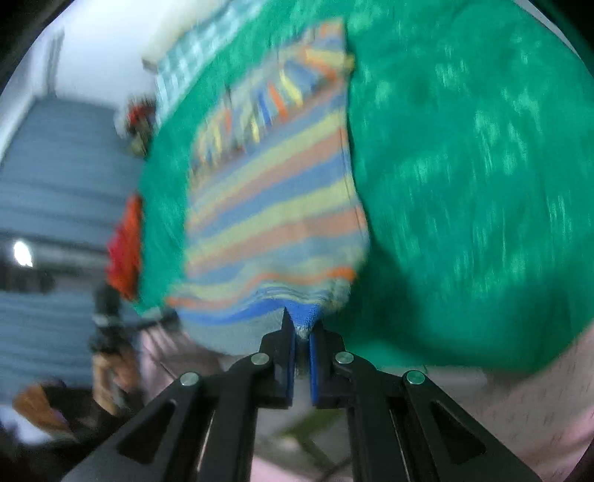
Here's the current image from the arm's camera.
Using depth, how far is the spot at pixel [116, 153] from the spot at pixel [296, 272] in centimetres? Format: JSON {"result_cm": 242.6}
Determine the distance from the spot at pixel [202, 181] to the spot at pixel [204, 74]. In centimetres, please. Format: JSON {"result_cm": 74.8}
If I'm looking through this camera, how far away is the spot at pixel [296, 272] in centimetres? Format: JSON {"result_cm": 18.0}
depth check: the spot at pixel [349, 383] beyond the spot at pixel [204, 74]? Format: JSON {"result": false}
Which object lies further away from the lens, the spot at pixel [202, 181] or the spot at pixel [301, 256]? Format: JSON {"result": "spot at pixel [202, 181]"}
